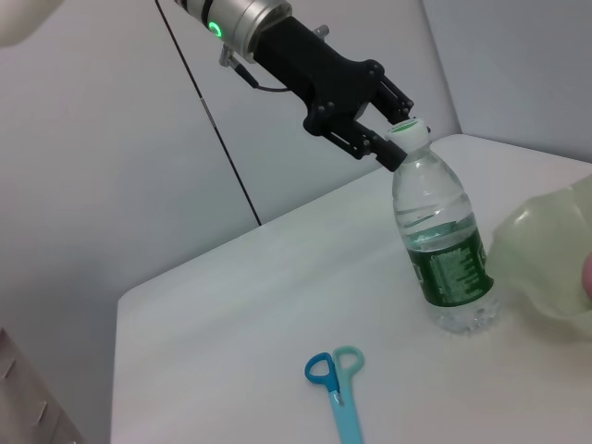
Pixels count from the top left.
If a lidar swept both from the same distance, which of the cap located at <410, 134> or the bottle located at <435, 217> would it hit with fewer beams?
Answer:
the cap
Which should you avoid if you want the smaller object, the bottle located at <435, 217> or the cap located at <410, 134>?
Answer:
the bottle
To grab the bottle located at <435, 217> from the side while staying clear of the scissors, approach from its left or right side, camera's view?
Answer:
right
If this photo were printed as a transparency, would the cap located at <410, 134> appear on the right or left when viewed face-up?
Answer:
right
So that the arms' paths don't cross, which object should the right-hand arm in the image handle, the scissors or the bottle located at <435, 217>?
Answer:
the bottle
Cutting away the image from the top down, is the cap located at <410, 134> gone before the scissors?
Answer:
yes
